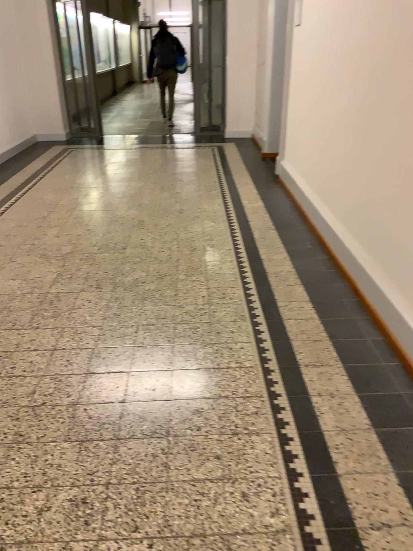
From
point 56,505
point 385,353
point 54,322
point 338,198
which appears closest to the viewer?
point 56,505

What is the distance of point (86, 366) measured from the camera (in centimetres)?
218

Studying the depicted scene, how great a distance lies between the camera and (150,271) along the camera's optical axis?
312cm

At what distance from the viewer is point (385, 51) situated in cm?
231

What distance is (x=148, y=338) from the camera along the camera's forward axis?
2.39 metres

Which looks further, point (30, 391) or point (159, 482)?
point (30, 391)

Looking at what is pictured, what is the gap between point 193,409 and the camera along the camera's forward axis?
1.91 meters

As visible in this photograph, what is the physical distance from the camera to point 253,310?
8.66 feet

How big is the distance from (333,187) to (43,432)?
2416mm

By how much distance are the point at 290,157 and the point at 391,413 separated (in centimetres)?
324

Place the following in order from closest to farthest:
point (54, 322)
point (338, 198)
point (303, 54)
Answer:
point (54, 322) < point (338, 198) < point (303, 54)

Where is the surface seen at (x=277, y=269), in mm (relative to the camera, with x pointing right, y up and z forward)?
(494, 3, 3129)

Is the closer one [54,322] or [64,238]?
[54,322]

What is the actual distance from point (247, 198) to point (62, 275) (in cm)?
217

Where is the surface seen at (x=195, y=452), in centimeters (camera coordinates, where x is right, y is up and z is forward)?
(-4, -68, 171)

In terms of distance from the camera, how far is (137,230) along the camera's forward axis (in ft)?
12.6

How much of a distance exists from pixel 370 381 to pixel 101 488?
1.23 meters

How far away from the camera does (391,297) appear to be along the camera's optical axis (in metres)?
2.31

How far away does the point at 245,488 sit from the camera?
1560 millimetres

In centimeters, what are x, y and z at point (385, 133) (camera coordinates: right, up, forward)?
(92, 69, 233)

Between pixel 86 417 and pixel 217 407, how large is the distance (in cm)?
54

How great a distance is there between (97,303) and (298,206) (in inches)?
90.9

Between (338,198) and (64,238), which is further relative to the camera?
(64,238)
